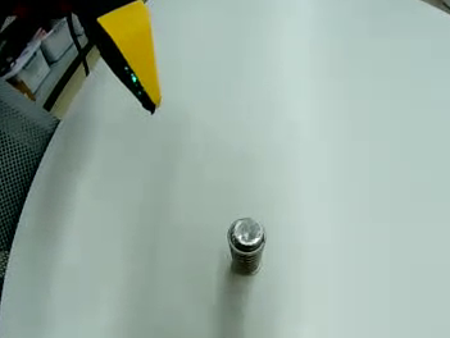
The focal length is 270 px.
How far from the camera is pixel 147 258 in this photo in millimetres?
159

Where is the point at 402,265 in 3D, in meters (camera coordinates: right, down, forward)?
(0.118, 0.057, 0.143)

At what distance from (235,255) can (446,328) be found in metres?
0.162

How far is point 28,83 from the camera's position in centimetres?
126.3

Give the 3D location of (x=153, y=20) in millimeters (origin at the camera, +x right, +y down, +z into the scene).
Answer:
(-98, -213, 330)

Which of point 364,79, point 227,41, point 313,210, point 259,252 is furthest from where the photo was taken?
point 227,41

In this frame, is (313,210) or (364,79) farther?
(364,79)

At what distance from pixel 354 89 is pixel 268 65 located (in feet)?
0.275

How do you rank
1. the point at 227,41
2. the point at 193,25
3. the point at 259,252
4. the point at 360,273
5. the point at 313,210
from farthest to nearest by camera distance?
the point at 193,25 > the point at 227,41 > the point at 313,210 > the point at 360,273 > the point at 259,252

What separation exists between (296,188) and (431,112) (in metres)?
0.186

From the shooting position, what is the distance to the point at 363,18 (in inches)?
12.63

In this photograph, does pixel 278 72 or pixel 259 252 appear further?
pixel 278 72

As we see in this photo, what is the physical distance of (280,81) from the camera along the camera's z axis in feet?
0.774

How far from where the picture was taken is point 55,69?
1482 mm

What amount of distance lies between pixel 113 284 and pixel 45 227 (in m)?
0.082

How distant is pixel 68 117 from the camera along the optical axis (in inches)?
9.43

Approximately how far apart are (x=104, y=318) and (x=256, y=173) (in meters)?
0.140

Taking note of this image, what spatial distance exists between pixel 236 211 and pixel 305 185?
0.167 ft

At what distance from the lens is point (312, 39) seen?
278 millimetres

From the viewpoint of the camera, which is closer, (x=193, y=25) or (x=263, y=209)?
(x=263, y=209)

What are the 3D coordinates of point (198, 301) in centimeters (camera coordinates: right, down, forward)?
(-1.6, 7.6, 14.2)

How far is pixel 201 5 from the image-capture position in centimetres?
34.3

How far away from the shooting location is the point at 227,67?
0.824 feet
